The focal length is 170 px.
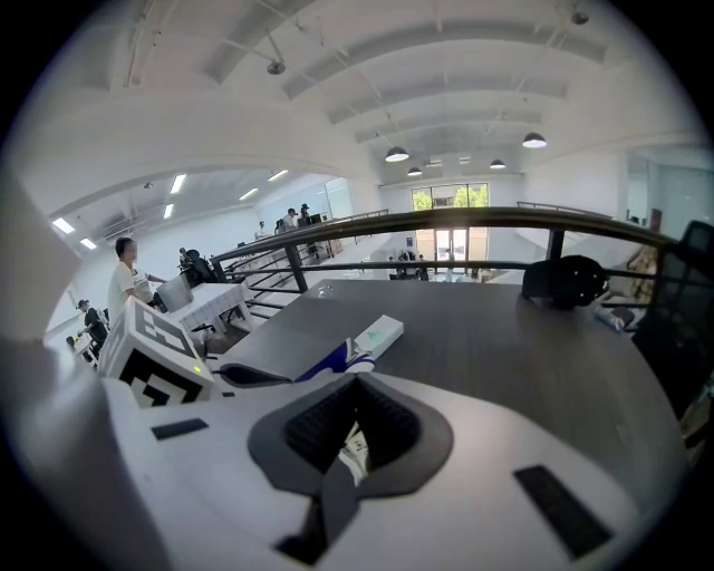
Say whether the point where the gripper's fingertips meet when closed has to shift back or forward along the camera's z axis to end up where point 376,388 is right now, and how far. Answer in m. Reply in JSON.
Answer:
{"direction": "back", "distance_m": 0.024}

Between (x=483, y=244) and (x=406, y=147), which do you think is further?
(x=483, y=244)

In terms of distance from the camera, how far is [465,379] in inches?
10.56

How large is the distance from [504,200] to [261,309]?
7.912m

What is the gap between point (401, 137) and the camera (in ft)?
13.352

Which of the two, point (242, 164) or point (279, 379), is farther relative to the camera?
point (242, 164)

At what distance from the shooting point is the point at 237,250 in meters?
1.321

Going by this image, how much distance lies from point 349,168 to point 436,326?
524.3 cm

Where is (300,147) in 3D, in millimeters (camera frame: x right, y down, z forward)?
(-1148, -2824, 2680)

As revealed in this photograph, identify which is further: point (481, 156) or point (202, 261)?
point (481, 156)

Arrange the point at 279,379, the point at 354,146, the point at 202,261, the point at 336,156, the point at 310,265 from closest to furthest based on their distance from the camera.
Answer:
the point at 279,379 < the point at 310,265 < the point at 202,261 < the point at 336,156 < the point at 354,146

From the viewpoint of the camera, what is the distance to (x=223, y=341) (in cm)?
178.2

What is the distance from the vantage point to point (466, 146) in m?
3.795

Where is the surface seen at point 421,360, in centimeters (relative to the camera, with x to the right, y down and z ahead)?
(13.6, 15.5, 33.8)

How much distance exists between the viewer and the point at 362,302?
61.6 centimetres

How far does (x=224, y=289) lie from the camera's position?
1179 mm

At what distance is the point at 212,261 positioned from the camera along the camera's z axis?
165.6 centimetres

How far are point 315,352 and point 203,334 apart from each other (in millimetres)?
2776

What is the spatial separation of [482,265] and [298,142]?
382.9 cm

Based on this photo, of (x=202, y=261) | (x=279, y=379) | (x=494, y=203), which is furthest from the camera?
(x=494, y=203)

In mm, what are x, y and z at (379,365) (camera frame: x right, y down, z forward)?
(47, 166, 350)

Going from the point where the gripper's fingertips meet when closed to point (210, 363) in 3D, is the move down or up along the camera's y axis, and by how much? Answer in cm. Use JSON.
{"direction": "down", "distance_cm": 3.0}

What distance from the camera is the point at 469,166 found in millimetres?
4438

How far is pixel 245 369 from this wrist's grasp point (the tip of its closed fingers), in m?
0.152

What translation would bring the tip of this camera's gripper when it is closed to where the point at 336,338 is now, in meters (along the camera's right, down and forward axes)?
(-0.055, 0.084, 0.353)

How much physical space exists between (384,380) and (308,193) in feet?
19.625

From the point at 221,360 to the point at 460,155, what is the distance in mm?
6954
